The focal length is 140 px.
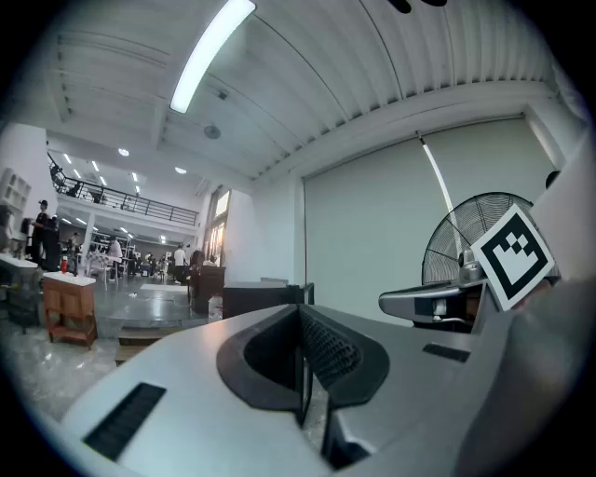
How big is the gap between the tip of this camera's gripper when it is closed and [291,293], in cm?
71.0

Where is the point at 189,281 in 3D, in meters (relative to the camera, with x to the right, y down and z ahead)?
(-2.340, 0.976, 2.547)

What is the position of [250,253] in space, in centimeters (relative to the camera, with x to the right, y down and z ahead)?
(-89.8, 32.8, 263.6)

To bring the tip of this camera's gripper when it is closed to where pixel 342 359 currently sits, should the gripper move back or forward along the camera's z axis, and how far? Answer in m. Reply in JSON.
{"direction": "back", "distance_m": 0.049}

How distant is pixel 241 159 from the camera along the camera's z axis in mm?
2319

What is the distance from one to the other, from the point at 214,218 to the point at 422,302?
6.32 meters

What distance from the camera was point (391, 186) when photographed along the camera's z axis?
4.738ft

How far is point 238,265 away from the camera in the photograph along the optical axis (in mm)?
2876

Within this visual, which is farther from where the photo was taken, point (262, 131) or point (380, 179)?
point (262, 131)

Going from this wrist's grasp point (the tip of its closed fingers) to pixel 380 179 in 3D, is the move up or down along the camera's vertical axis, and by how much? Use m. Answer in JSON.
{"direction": "up", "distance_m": 0.774}

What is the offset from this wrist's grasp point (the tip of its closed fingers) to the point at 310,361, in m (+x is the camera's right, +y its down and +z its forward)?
(0.002, 0.037, -0.027)

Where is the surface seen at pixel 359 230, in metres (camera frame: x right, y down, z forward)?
(0.752, -0.076, 1.617)

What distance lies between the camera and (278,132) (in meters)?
1.80

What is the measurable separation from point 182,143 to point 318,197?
2429 millimetres

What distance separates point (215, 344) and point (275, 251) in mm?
2167

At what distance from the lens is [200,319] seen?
1.84 m

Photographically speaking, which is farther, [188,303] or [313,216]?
[188,303]

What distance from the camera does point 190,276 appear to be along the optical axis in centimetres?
252.8

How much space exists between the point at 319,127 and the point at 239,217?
99.90 inches

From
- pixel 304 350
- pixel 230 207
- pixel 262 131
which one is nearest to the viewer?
pixel 304 350

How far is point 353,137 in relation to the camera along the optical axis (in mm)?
1588

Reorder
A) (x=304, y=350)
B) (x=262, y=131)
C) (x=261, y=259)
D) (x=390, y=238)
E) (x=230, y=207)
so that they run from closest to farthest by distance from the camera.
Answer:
1. (x=304, y=350)
2. (x=390, y=238)
3. (x=262, y=131)
4. (x=261, y=259)
5. (x=230, y=207)

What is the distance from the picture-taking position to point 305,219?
219.4cm

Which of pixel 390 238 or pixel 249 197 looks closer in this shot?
pixel 390 238

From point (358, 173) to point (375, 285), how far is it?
145.2cm

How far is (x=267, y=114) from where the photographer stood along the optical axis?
1475 millimetres

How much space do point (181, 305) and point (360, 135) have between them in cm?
439.4
